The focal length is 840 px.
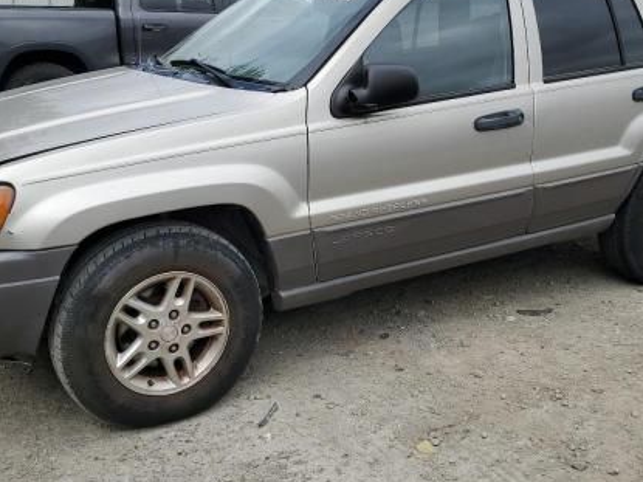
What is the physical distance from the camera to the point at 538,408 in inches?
138

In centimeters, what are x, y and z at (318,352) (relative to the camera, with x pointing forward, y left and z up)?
(401, 1, -53)

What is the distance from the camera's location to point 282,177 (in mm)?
3412

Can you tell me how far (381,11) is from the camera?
3.64m

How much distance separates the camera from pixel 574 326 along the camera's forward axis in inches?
169

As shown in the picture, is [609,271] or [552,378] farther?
[609,271]

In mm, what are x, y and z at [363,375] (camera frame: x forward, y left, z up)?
(3776, -187, -598)

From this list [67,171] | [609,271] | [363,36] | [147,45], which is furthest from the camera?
[147,45]

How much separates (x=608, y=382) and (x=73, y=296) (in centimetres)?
228

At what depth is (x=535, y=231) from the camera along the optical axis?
168 inches

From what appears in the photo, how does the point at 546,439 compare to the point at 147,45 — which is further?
the point at 147,45

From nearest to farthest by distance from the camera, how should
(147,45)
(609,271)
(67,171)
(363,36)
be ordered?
(67,171) → (363,36) → (609,271) → (147,45)

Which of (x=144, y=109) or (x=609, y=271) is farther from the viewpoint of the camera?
(x=609, y=271)

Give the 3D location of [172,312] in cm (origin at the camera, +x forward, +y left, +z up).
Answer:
(327, 57, -27)

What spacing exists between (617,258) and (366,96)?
6.79 feet

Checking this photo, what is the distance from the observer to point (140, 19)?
8.23 meters

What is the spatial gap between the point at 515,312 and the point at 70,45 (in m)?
5.21

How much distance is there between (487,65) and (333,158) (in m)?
0.99

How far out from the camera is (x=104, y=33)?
8.03m

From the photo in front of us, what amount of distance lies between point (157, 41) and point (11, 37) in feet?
4.64

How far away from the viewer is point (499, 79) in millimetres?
3961

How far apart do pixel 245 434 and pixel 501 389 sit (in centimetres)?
112

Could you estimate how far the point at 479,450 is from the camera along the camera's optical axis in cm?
320
